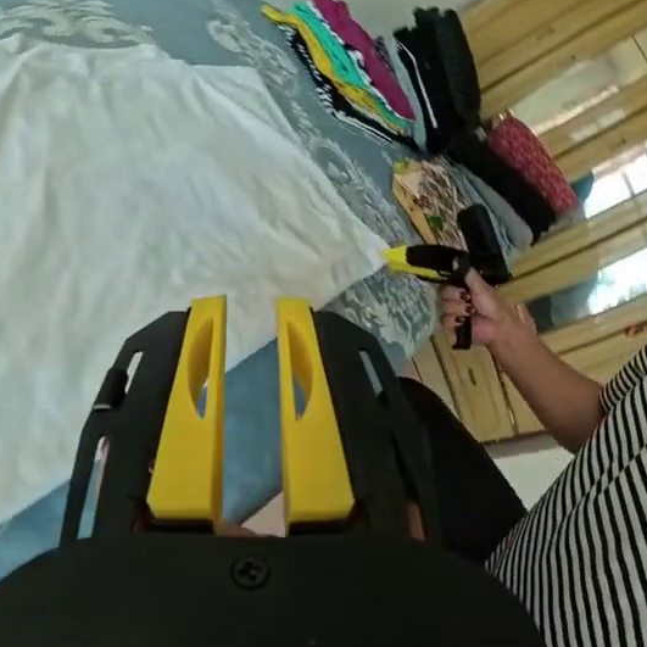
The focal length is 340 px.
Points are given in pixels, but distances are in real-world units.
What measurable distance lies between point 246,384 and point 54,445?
0.506 feet

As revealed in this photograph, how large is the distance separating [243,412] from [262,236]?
0.579ft

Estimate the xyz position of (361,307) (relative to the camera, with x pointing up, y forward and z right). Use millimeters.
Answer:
(20, 440, 49)

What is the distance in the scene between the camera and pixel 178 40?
0.353 metres

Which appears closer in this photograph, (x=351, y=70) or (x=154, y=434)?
(x=154, y=434)

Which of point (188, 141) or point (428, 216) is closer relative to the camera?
point (188, 141)

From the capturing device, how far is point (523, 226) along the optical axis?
93.7 cm

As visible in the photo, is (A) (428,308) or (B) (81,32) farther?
(A) (428,308)

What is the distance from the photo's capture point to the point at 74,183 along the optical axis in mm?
198

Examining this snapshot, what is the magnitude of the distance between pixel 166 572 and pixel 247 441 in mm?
221

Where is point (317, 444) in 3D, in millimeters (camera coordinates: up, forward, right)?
(-27, 75, -1)

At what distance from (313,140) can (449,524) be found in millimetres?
577

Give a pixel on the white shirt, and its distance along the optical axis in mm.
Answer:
[27,256], 160 mm

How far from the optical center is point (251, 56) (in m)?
0.483

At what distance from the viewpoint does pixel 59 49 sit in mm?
200

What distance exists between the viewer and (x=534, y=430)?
1.479 m

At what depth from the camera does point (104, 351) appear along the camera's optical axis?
0.187 metres

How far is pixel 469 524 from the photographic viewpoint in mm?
356
